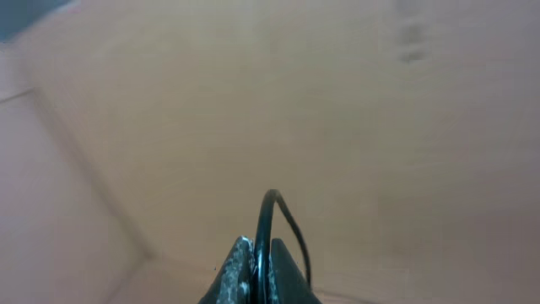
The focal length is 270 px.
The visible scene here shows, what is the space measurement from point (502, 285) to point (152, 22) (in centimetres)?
71.4

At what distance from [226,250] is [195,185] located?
0.725 feet

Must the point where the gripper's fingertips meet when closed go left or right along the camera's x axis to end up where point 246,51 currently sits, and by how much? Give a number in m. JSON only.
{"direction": "left", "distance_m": 0.031}

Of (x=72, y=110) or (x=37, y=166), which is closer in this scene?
(x=72, y=110)

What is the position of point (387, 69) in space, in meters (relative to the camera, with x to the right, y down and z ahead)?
(0.151, -0.102, 0.342)

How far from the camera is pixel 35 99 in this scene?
0.735 metres

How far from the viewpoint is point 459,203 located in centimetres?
39.3

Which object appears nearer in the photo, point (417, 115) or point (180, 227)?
point (417, 115)

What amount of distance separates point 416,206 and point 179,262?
772 mm

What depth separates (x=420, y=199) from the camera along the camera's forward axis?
41.5cm

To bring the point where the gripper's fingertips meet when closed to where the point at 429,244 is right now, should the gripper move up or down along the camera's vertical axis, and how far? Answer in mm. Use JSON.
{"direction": "down", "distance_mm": 121}

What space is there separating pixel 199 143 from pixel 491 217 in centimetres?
49.9

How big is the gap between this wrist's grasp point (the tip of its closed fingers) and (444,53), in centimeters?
32.8

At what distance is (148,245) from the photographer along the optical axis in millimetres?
941

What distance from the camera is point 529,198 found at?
34.9cm

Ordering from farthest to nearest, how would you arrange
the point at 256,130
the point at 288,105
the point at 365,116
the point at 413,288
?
the point at 413,288, the point at 256,130, the point at 288,105, the point at 365,116

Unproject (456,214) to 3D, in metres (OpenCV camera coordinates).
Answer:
(0.282, 0.095, 0.404)

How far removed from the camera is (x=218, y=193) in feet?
2.027

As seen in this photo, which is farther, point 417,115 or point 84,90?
point 84,90

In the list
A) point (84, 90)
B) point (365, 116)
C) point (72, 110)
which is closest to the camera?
point (365, 116)

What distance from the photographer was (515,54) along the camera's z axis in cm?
28.4

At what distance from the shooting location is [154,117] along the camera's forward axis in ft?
1.878

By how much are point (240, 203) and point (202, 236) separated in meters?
0.225

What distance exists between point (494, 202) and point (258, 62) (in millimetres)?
384

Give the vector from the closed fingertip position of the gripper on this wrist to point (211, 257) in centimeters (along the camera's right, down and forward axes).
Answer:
(-16.4, 27.9, 70.5)

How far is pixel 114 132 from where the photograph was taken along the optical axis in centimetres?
66.3

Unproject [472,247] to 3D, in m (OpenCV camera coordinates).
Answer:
(0.320, 0.150, 0.422)
